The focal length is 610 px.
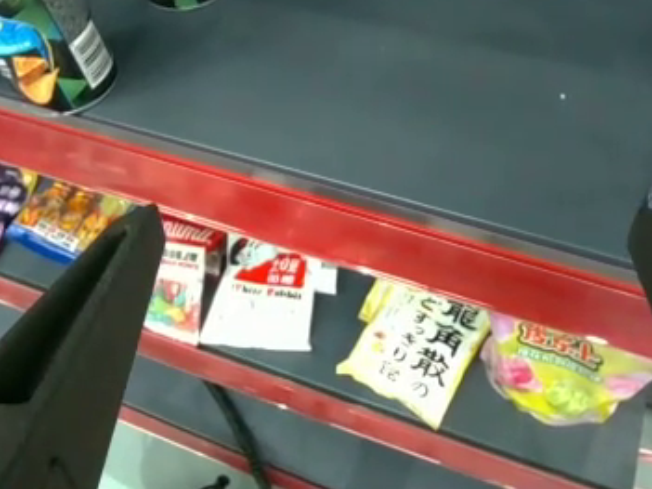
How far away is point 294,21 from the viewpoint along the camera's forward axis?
0.434m

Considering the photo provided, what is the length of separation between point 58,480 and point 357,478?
1.033 meters

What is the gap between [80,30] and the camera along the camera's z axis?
0.365 m

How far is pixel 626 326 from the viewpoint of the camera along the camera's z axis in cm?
30.7

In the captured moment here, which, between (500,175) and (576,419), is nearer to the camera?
(500,175)

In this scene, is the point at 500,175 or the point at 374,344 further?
the point at 374,344

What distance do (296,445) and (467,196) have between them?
2.807 feet

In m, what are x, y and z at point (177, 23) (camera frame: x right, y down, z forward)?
(-0.106, -0.158, 0.446)

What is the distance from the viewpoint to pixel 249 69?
0.409 metres

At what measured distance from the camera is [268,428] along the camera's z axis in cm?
110.9

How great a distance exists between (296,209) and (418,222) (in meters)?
0.071

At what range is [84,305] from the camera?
0.095 m

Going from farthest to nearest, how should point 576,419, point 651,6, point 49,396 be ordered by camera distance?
point 576,419 > point 651,6 > point 49,396

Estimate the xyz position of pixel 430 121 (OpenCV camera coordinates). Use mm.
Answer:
(61, -73, 366)

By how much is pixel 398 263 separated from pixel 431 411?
15.32 inches

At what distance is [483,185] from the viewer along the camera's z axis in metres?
0.334

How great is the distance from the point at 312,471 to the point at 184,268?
47.6 centimetres

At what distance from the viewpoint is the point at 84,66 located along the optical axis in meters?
0.381

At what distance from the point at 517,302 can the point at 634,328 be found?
58mm

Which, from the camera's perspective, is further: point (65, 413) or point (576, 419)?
point (576, 419)

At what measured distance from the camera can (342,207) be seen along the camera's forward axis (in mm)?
343

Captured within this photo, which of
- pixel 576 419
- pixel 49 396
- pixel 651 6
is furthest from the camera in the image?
pixel 576 419

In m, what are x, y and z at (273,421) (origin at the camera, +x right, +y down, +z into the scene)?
(-0.094, 0.315, 1.114)
